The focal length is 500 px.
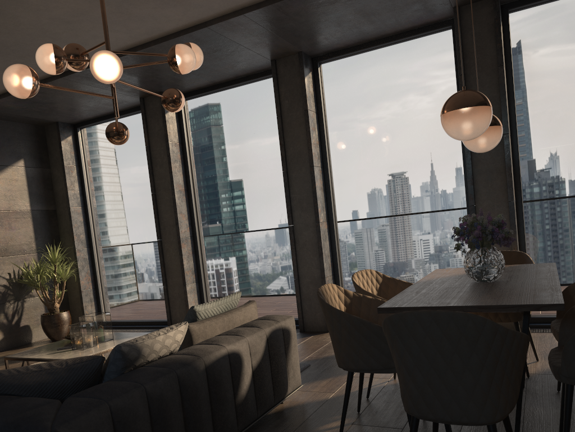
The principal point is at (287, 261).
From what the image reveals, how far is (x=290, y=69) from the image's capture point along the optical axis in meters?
5.33

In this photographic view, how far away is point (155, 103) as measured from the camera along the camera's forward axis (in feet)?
20.4

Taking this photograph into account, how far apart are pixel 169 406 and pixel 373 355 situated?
1035 millimetres

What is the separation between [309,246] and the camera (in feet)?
17.9

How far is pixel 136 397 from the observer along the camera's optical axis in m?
2.10

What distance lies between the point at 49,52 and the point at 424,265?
383 cm

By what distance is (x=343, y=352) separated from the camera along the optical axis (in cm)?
264

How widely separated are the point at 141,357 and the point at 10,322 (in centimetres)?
509

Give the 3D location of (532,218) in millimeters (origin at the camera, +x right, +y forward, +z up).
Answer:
(2305, 4674, 405)

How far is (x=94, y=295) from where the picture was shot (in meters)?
7.34

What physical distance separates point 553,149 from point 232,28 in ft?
10.2

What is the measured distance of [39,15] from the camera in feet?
12.9

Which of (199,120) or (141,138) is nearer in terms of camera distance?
(199,120)

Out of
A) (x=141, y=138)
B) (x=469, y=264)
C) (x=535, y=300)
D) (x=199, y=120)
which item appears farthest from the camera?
(x=141, y=138)

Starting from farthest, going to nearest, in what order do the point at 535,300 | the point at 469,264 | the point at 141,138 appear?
the point at 141,138, the point at 469,264, the point at 535,300

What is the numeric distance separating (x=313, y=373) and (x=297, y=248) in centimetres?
186

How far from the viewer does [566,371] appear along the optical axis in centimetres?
212

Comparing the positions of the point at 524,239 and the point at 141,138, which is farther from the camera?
the point at 141,138

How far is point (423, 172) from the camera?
508 cm

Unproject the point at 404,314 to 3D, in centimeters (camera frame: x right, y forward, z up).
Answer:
(43, 183, -19)

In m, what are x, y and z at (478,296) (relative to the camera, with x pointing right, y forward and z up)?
(0.90, 2.32, -0.16)

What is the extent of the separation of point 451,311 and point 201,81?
16.4 feet

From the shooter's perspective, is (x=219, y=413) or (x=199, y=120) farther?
(x=199, y=120)
